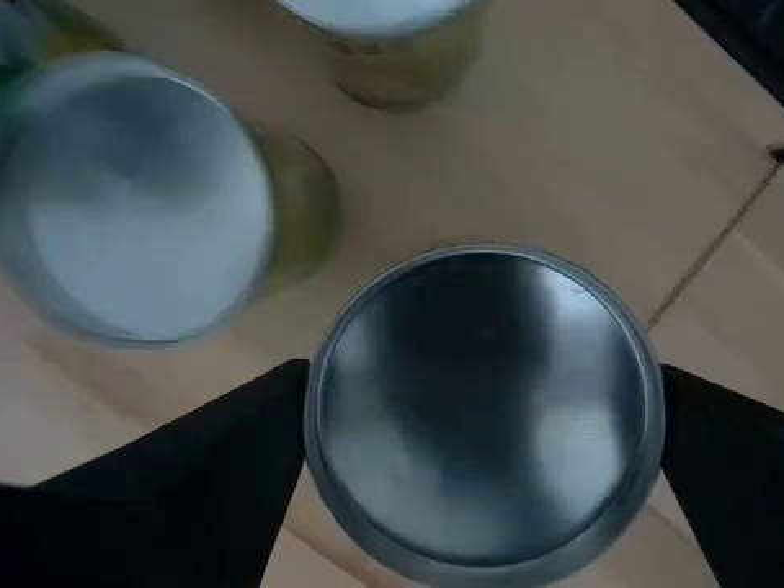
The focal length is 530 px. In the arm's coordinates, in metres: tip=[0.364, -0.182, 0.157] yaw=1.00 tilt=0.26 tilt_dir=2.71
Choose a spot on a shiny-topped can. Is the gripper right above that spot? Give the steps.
Shiny-topped can: pixel (484, 405)
Going straight down, the gripper lands at: (491, 391)
Error right in the picture: about -0.002 m
Error up in the picture: about 0.002 m
Picture right, in the arm's axes = (cos(yaw), sin(yaw)) = (cos(1.00), sin(1.00)) = (0.540, 0.841)
Picture up, in the arm's axes = (-sin(yaw), cos(yaw)) = (-0.841, 0.540)
Move = error right * picture right + error up * picture up = -0.002 * (0.540, 0.841) + 0.002 * (-0.841, 0.540) = (-0.003, -0.001) m
Goal = tip + move = (0.364, -0.182) + (-0.003, -0.001) = (0.361, -0.183) m
Length of the move = sqrt((-0.003)^2 + (-0.001)^2) = 0.003 m
Lined up (within 0.02 m)? 0.003 < 0.02, so yes
